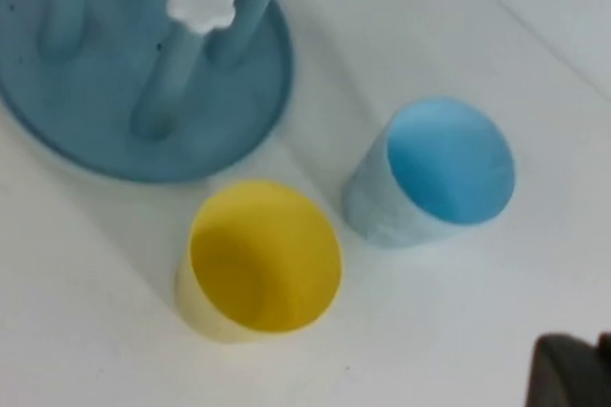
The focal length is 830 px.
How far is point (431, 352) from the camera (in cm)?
49.4
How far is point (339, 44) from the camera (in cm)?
56.4
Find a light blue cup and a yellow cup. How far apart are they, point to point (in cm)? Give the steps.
Light blue cup: pixel (435, 178), depth ≈ 49.5 cm
Yellow cup: pixel (260, 271), depth ≈ 46.2 cm
Difference in the image plane ≈ 11.6 cm
Depth difference = 49.5 - 46.2 = 3.3 cm
Total distance = √(difference in the image plane² + depth difference²) = √(11.6² + 3.3²) = 12.1 cm
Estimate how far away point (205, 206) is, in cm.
39.0
